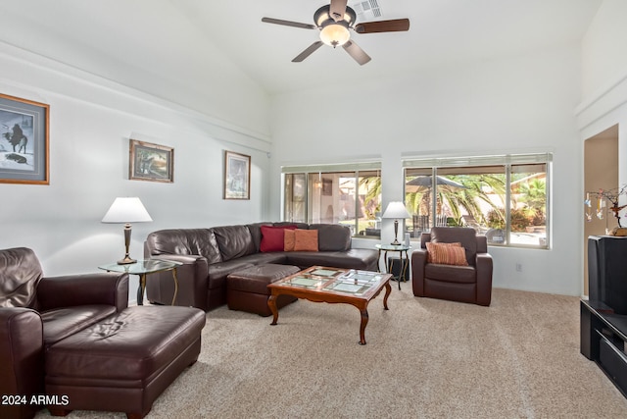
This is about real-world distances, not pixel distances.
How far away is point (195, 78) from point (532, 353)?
515cm

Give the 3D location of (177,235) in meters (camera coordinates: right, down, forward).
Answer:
(-1.70, 0.33, 3.89)

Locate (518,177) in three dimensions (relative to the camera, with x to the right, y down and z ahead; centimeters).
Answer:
(309, -49, 468)

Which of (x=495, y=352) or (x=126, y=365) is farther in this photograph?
(x=495, y=352)

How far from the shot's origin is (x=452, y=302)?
12.8ft

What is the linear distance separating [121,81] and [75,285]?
246cm

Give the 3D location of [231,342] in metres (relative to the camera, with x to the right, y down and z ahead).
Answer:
(-0.72, 1.17, 2.72)

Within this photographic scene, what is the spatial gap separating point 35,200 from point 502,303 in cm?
523

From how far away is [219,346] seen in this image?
264 cm

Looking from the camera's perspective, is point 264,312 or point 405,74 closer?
point 264,312

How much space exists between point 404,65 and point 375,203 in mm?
2333

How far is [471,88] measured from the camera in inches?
190

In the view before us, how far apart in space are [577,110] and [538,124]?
442mm

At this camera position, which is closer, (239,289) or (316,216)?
(239,289)

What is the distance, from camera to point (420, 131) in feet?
16.9

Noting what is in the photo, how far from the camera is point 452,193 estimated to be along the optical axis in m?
5.15

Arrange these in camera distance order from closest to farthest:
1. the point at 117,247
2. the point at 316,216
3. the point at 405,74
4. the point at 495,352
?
the point at 495,352 → the point at 117,247 → the point at 405,74 → the point at 316,216

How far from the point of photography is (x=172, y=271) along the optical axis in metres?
3.35

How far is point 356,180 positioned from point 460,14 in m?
2.90

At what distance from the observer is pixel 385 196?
17.9ft

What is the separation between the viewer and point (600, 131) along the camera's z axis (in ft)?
12.0

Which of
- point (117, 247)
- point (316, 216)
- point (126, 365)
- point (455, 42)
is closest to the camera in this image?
point (126, 365)

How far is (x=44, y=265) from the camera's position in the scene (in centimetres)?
302
